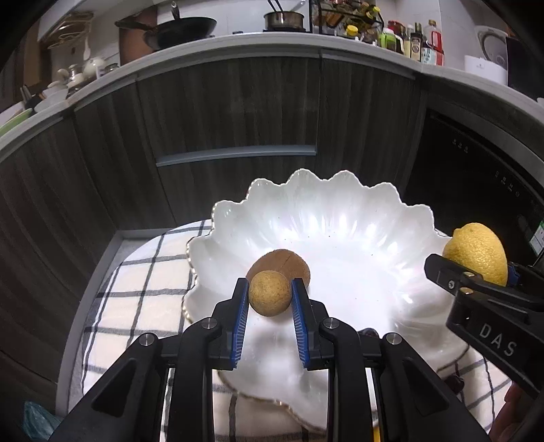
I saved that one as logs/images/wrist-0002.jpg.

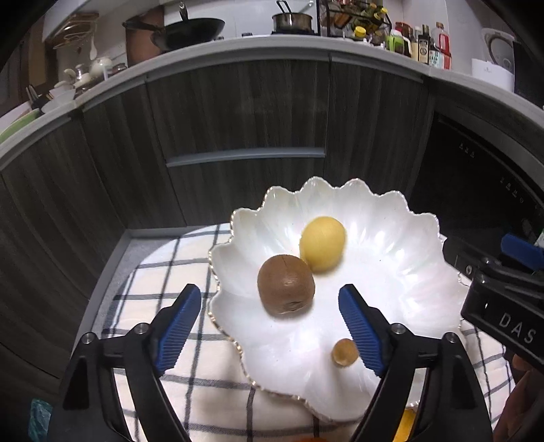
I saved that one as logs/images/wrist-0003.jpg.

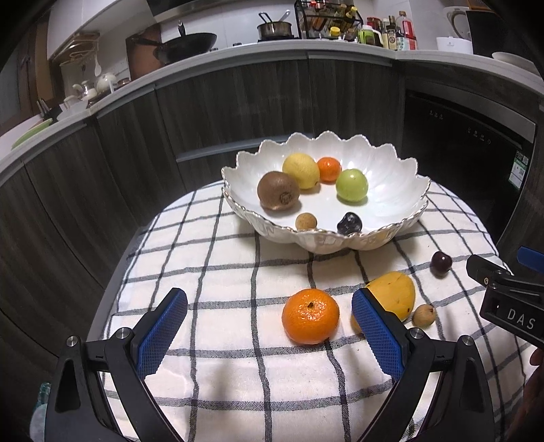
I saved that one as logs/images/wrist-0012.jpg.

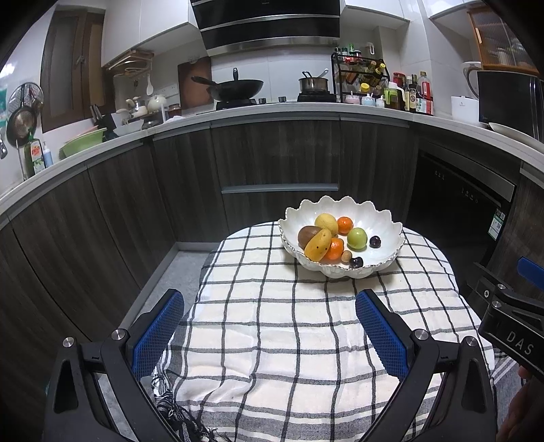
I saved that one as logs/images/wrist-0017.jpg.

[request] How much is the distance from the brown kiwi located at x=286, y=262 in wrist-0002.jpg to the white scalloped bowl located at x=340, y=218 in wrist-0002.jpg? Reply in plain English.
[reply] The straight-line distance between the brown kiwi located at x=286, y=262 in wrist-0002.jpg and the white scalloped bowl located at x=340, y=218 in wrist-0002.jpg is 13.3 centimeters.
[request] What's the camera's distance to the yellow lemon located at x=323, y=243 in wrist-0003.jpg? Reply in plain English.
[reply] The camera sees the yellow lemon located at x=323, y=243 in wrist-0003.jpg at a depth of 21.6 centimeters.
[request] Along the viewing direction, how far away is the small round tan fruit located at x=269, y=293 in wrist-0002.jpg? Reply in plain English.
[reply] The distance between the lens and the small round tan fruit located at x=269, y=293 in wrist-0002.jpg is 10.9 centimeters.
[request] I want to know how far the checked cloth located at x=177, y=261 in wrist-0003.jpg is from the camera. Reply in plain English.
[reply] The checked cloth located at x=177, y=261 in wrist-0003.jpg has a depth from the camera of 27.8 centimeters.
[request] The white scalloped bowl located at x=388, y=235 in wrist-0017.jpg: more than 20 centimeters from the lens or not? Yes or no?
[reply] Yes.
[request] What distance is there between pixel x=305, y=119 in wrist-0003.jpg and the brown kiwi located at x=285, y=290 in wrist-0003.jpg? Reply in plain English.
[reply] The vector from pixel x=305, y=119 in wrist-0003.jpg to the brown kiwi located at x=285, y=290 in wrist-0003.jpg has a length of 59.8 centimeters.
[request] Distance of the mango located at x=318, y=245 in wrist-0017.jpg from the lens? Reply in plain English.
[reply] Along the camera's viewing axis, the mango located at x=318, y=245 in wrist-0017.jpg is 39.4 centimeters out.
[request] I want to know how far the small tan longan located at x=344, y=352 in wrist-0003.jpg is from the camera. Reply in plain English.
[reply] The small tan longan located at x=344, y=352 in wrist-0003.jpg is at a depth of 15.7 centimeters.
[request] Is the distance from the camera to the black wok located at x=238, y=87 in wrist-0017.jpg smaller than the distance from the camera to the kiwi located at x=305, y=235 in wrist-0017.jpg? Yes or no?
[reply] No.
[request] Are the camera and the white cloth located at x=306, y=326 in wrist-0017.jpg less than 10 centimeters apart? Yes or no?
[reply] No.
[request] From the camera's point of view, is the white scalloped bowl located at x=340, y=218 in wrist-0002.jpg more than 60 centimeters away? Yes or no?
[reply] No.
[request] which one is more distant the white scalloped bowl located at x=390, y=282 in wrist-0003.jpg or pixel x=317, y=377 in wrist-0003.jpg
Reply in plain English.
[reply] Of the pair the white scalloped bowl located at x=390, y=282 in wrist-0003.jpg and pixel x=317, y=377 in wrist-0003.jpg, the one farther out is the white scalloped bowl located at x=390, y=282 in wrist-0003.jpg.
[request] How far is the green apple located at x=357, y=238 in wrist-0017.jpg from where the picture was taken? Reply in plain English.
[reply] The distance between the camera and the green apple located at x=357, y=238 in wrist-0017.jpg comes out to 43.6 centimeters.
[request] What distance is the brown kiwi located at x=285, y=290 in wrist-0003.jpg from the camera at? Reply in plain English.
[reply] The brown kiwi located at x=285, y=290 in wrist-0003.jpg is at a depth of 18.5 centimeters.
